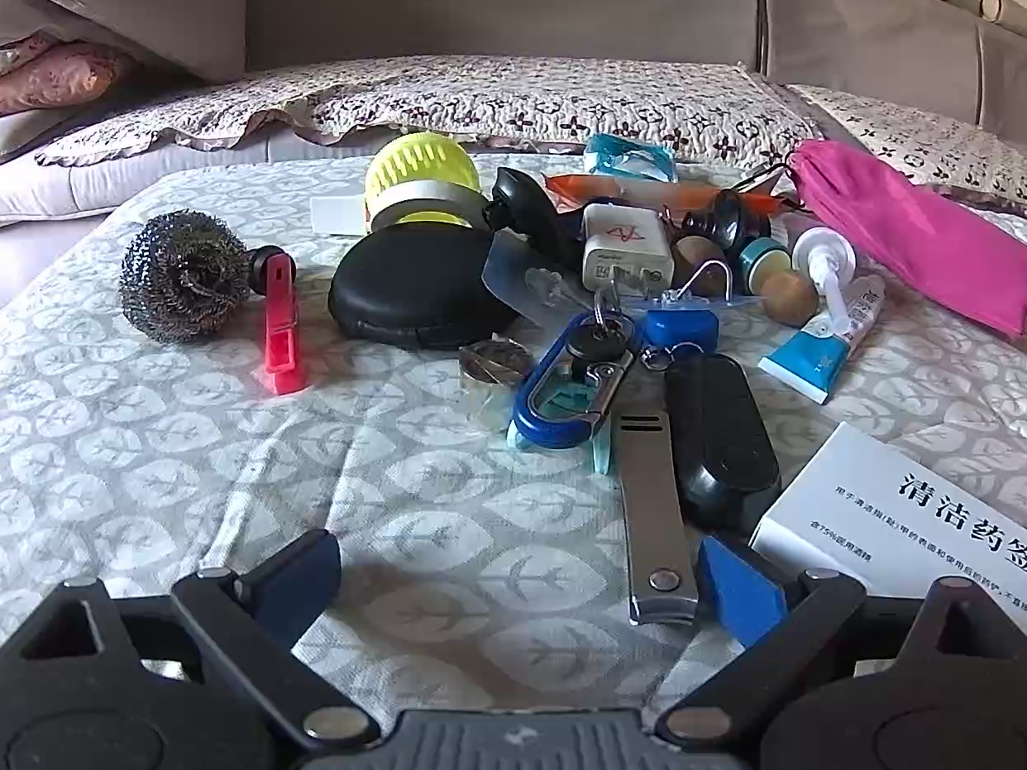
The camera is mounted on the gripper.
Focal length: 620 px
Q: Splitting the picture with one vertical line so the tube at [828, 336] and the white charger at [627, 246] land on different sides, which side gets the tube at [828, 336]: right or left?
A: right
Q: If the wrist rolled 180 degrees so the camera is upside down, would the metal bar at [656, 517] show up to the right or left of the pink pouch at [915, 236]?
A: right
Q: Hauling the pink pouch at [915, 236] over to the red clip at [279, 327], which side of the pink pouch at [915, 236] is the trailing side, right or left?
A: right
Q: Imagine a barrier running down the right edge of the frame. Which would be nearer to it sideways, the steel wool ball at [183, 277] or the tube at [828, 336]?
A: the tube
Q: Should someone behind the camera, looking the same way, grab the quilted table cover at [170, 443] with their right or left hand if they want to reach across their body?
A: right
